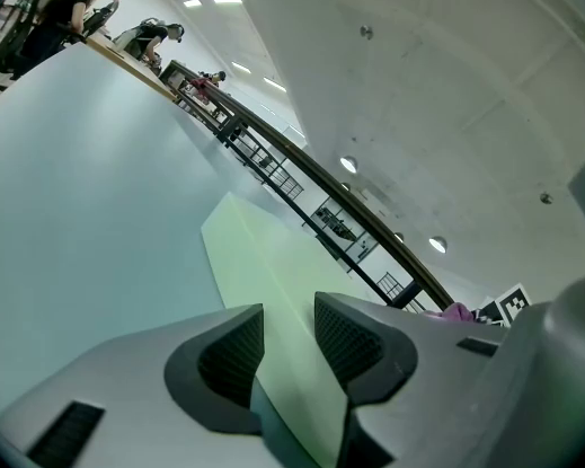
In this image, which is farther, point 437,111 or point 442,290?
point 437,111

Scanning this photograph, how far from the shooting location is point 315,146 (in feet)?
16.602

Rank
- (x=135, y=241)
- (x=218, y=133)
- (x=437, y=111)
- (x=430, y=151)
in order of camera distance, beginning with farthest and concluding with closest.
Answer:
(x=430, y=151) > (x=437, y=111) > (x=218, y=133) > (x=135, y=241)

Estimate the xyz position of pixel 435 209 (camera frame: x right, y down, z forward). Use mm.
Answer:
(4385, -649, 4272)

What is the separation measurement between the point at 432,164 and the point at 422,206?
79.26 inches

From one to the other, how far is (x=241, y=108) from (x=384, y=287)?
27.636 ft

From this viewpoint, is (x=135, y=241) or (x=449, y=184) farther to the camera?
(x=449, y=184)

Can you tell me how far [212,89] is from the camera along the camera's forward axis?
0.949m

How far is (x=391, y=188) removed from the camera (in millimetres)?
5104

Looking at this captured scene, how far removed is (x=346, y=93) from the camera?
112.08 inches

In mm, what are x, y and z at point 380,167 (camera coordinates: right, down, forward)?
(2726, -2005, 4644)

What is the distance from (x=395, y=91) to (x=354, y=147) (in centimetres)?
220.3

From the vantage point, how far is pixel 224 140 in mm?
942

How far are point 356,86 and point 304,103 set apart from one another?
120.6cm

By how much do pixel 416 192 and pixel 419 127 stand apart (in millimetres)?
2415

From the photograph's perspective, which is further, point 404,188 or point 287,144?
point 404,188

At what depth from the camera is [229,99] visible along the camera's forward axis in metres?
0.901

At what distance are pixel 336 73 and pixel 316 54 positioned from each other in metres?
0.627

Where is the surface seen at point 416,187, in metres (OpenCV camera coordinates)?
(3.694, -1.292, 4.273)

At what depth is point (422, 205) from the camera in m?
4.643

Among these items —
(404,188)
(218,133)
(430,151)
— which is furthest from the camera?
(404,188)

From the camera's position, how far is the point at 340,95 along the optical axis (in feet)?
9.601

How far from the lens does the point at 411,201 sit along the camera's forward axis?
4.827 m
